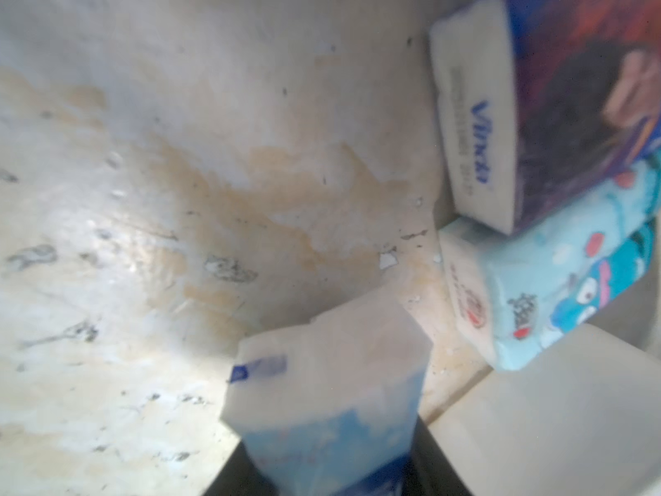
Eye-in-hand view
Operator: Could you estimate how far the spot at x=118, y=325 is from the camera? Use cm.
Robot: Roughly 8.2 centimetres from the viewpoint.
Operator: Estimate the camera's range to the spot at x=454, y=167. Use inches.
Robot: Looks like 3.3 inches.
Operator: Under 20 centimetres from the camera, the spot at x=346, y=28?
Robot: yes
